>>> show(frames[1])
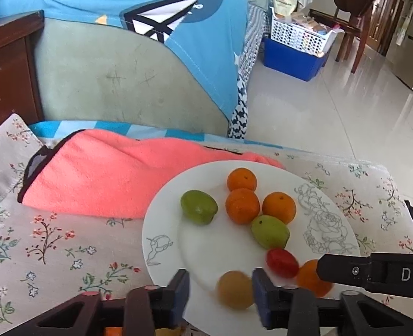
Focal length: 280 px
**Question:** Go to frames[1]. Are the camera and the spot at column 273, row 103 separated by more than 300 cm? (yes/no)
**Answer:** No.

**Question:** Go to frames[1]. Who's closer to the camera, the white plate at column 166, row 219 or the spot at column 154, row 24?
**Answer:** The white plate at column 166, row 219.

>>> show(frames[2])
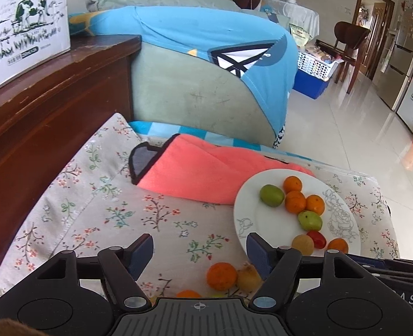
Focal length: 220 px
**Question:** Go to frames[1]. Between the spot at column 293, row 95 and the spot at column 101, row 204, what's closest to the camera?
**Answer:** The spot at column 101, row 204.

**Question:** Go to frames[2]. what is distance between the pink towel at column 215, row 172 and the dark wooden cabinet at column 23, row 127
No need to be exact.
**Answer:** 27 cm.

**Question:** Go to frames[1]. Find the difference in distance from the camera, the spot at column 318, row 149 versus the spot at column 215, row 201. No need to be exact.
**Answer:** 77 cm.

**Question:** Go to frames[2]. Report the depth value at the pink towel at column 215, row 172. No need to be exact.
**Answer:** 32 cm.

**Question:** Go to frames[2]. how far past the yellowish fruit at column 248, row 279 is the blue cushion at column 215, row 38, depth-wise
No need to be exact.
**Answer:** 13 cm.

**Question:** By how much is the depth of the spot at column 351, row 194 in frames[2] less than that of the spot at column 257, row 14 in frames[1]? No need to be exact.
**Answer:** 102 cm.

